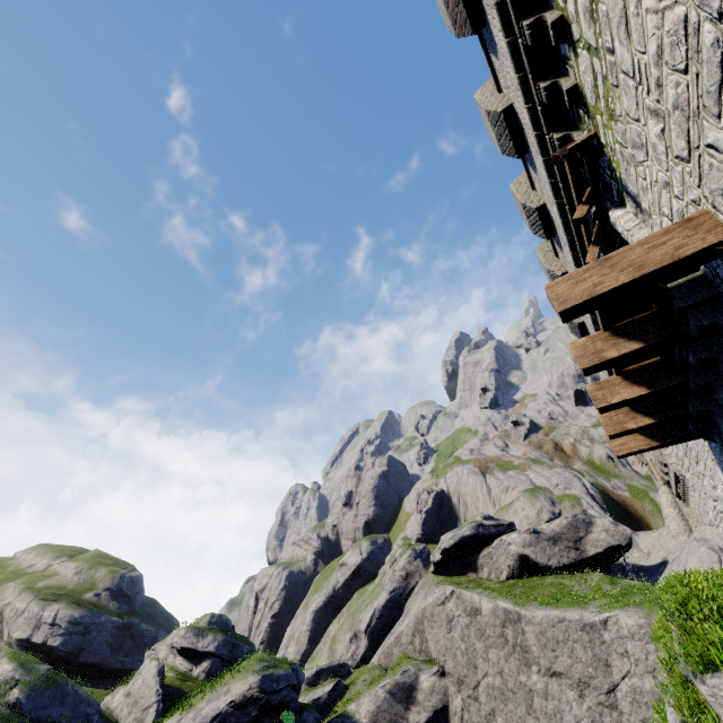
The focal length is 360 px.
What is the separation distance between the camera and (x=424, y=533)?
58500mm

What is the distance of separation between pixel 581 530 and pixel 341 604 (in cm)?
4295

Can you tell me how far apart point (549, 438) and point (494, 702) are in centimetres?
5674

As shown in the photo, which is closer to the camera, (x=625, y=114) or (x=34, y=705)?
(x=625, y=114)

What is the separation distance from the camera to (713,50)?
9.80ft

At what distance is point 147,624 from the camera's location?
49000 millimetres

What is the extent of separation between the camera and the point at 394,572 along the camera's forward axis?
48.5 metres

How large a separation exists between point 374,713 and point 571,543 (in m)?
23.2

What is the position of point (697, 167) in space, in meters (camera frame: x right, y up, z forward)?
(3.63, 2.09, 3.90)

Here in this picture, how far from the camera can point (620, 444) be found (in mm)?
8273

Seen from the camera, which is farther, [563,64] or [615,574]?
[615,574]

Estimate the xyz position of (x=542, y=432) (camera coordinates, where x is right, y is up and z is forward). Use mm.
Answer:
(39310, -15308, 78375)

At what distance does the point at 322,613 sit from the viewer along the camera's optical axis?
59.2 metres

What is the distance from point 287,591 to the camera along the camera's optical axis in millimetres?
65438

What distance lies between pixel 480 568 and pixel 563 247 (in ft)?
118

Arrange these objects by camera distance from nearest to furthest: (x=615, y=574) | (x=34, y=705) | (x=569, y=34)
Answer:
(x=569, y=34)
(x=34, y=705)
(x=615, y=574)

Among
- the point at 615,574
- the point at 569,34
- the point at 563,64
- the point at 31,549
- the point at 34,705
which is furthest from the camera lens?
the point at 31,549

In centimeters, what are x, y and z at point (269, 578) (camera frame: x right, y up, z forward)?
(-1721, -4064, 6756)

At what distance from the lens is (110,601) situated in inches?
1903

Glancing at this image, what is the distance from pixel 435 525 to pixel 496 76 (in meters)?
63.4

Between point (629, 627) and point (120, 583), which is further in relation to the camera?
point (120, 583)

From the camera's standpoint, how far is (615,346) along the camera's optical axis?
542 cm

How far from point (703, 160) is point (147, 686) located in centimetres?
4323
